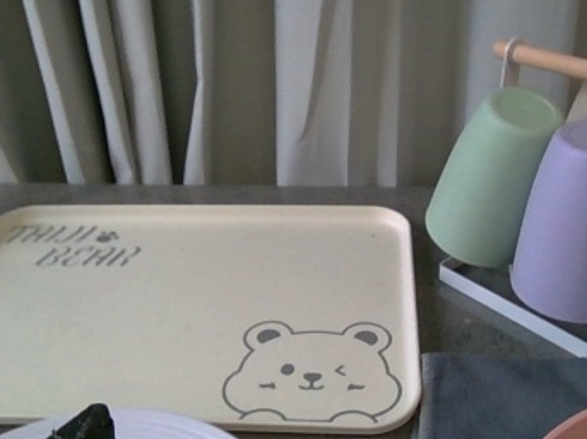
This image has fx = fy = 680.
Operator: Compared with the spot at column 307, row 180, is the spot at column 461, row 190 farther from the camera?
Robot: No.
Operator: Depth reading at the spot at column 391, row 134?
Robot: 660 millimeters.
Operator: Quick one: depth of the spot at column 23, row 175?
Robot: 750 millimeters.
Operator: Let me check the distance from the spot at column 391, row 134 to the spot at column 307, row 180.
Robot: 99 millimeters.
